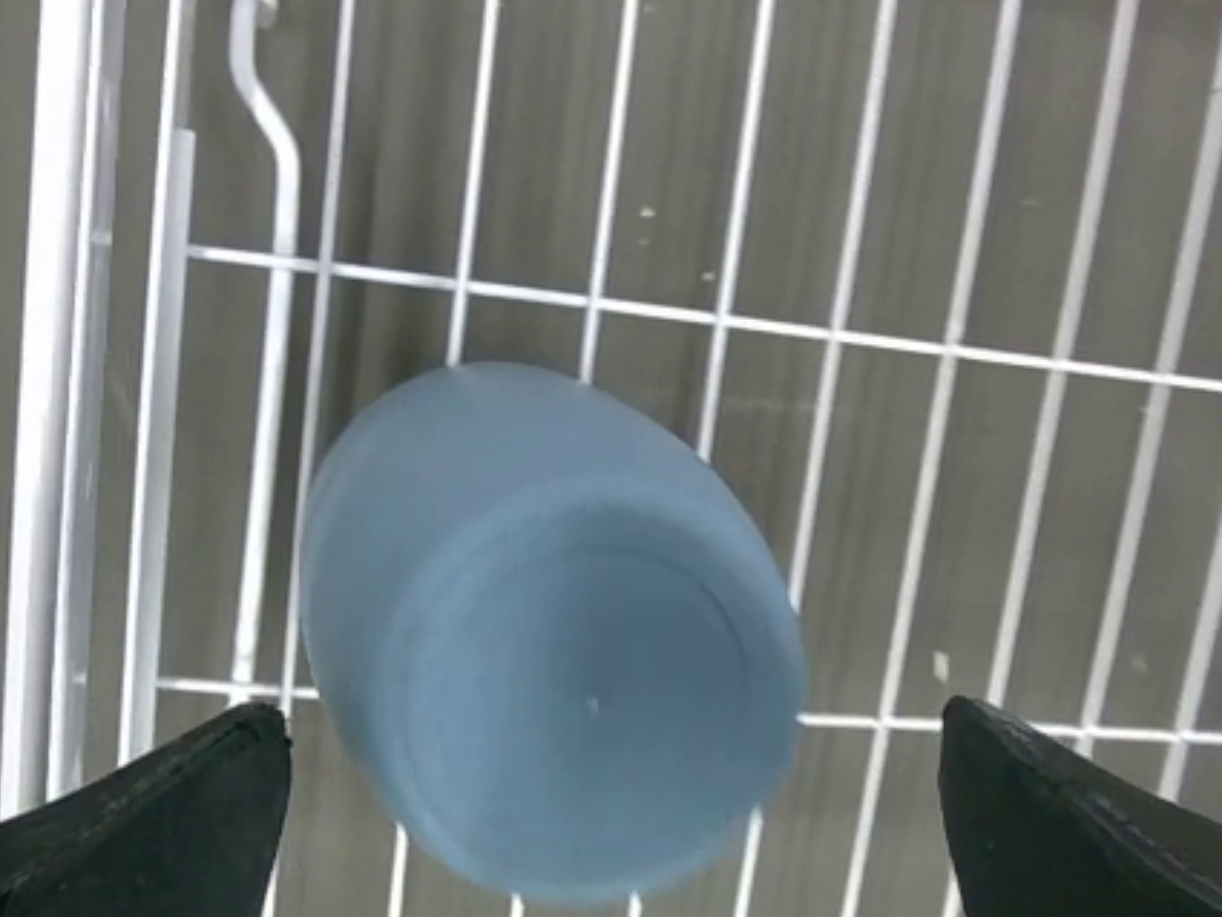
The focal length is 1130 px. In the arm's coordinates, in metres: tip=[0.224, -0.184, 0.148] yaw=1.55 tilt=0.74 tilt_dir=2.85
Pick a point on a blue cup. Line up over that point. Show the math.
Blue cup: at (547, 656)
Going straight down, the gripper lands at: (608, 729)
Error right in the image ≈ -0.009 m
Error up in the image ≈ 0.012 m
Image right, in the arm's axes = (cos(yaw), sin(yaw)) = (cos(1.55), sin(1.55)) = (0.021, 1.000)
Image up, in the arm's axes = (-sin(yaw), cos(yaw)) = (-1.000, 0.021)
Move = error right × image right + error up × image up = -0.009 × (0.021, 1.000) + 0.012 × (-1.000, 0.021) = (-0.012, -0.009) m
Goal = tip + move = (0.224, -0.184) + (-0.012, -0.009) = (0.212, -0.193) m
Length of the move = √((-0.012)² + (-0.009)²) = 0.015 m
Lined up before moving (within 0.02 m)? 0.015 < 0.02, so yes
